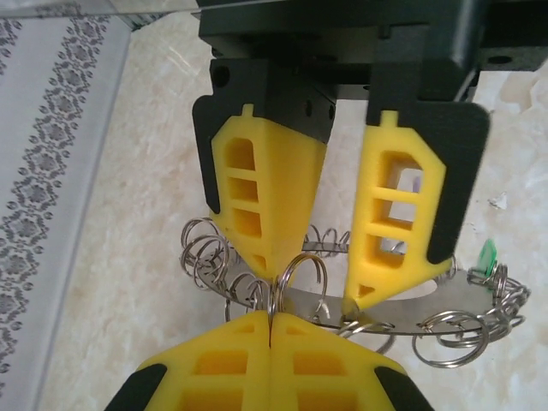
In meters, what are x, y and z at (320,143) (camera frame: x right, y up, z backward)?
(0.021, 0.026, -0.135)

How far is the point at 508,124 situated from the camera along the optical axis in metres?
0.303

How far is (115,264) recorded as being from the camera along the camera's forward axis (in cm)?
51.2

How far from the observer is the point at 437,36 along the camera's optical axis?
69 mm

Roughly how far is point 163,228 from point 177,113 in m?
0.198

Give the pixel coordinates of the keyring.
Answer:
[402, 306]

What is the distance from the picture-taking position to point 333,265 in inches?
13.52

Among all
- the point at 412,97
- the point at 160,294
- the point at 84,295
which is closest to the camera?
the point at 412,97

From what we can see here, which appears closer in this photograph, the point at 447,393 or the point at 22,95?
the point at 447,393

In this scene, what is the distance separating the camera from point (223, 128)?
0.333 feet

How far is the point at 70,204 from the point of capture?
1.993ft

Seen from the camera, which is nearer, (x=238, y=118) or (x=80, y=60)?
(x=238, y=118)

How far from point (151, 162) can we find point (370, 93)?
51.8 centimetres

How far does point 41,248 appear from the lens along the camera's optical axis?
1.832 feet

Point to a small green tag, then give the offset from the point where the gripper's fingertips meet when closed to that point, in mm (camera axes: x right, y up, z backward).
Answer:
(486, 254), offset (181, -4, -184)

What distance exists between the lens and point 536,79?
0.996 feet

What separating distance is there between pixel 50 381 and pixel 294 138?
1.925 feet

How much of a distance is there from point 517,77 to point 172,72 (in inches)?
20.15

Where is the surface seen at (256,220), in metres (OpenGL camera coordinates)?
(-0.004, -0.004, -0.120)
